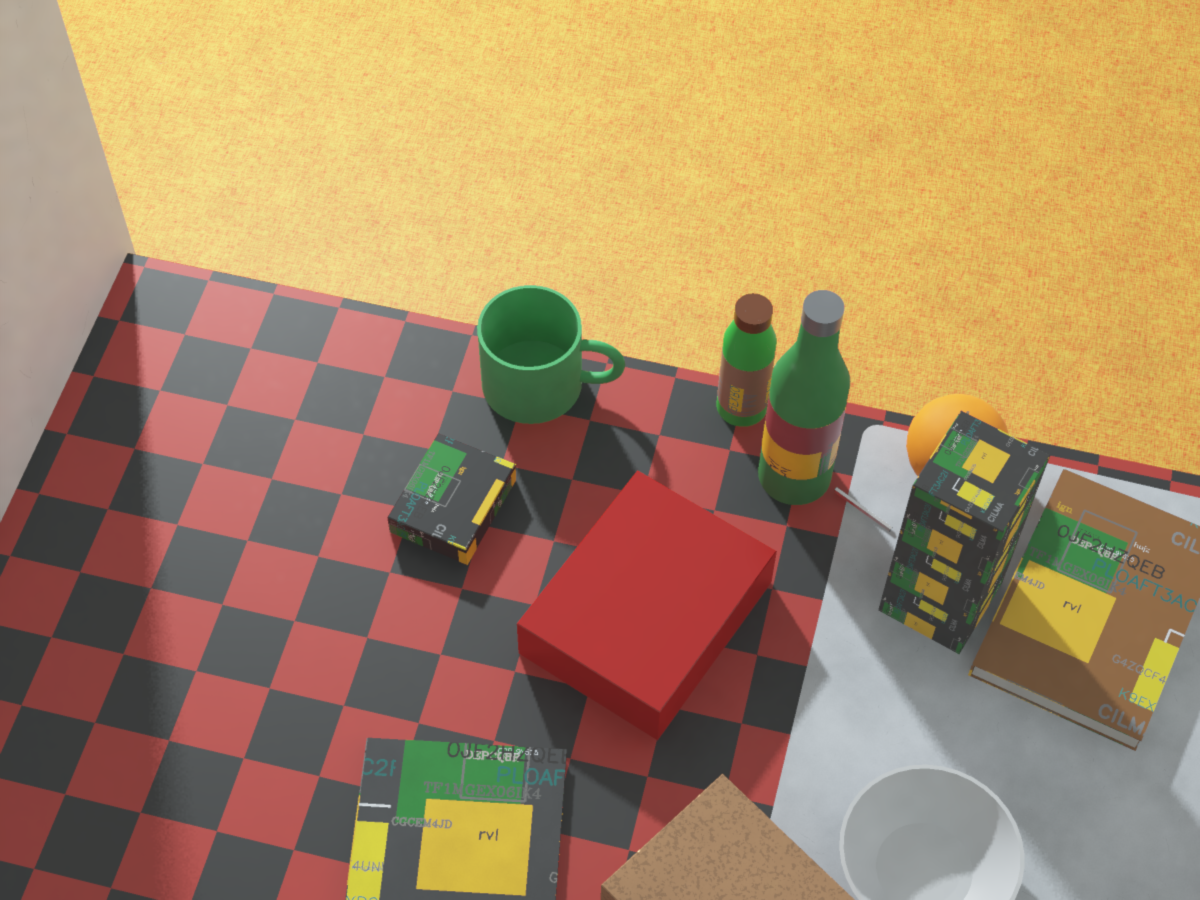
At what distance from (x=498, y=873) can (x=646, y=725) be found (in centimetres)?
15.7

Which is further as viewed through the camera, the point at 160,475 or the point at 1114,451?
the point at 1114,451

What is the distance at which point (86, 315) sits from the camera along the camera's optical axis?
1680mm

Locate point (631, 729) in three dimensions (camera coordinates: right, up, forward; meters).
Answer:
(0.024, -0.212, 1.503)

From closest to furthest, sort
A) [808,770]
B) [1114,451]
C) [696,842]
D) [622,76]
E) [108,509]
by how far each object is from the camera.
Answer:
[696,842], [808,770], [108,509], [1114,451], [622,76]

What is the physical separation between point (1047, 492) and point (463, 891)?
575 millimetres

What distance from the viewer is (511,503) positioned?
1.608m

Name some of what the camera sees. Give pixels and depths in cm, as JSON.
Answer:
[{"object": "box", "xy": [452, 498], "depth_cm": 158.1}]

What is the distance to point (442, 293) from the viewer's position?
257.2cm

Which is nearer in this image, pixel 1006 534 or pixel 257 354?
pixel 1006 534

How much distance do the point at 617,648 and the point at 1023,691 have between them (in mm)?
313

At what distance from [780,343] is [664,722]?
1.115 metres

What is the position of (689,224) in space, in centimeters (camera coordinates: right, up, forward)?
(11.9, 29.9, 263.5)

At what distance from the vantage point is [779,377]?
58.89 inches

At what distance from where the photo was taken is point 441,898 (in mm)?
1421

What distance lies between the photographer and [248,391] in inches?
65.51

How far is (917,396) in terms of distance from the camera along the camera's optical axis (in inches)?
98.12

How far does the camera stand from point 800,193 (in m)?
2.665
